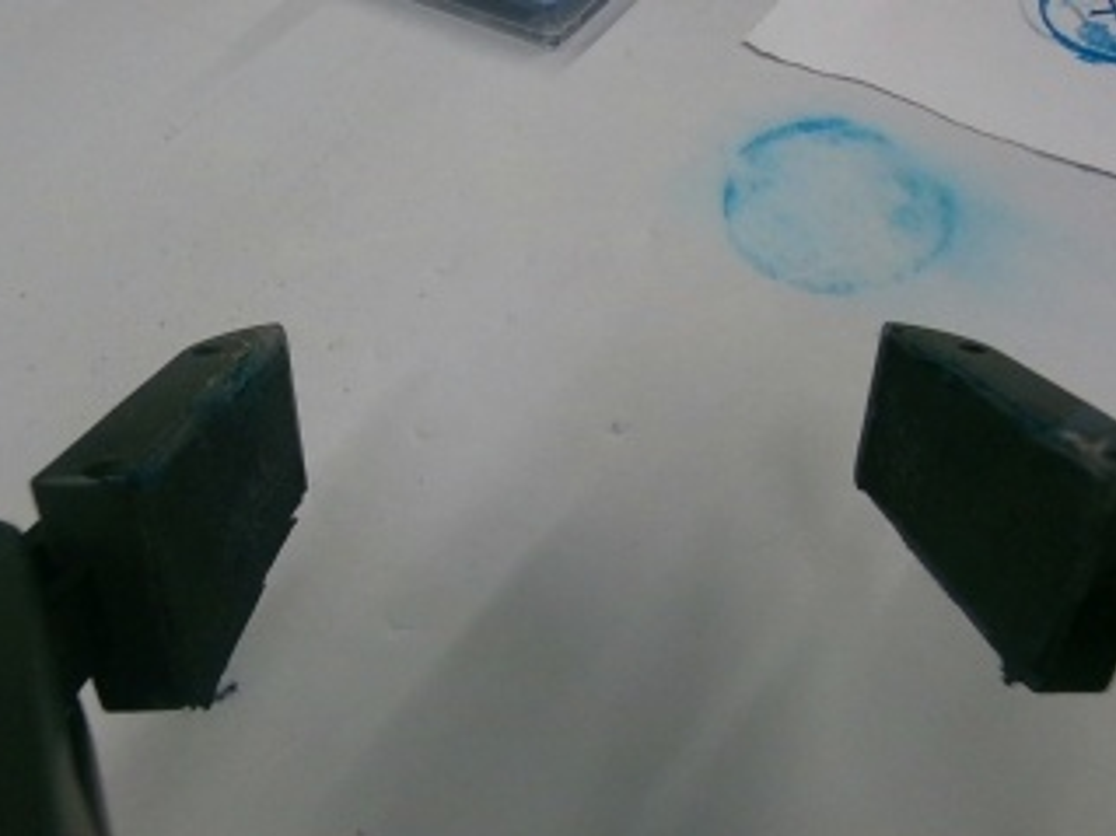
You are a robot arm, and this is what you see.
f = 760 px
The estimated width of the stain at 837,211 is 4.6 centimetres.
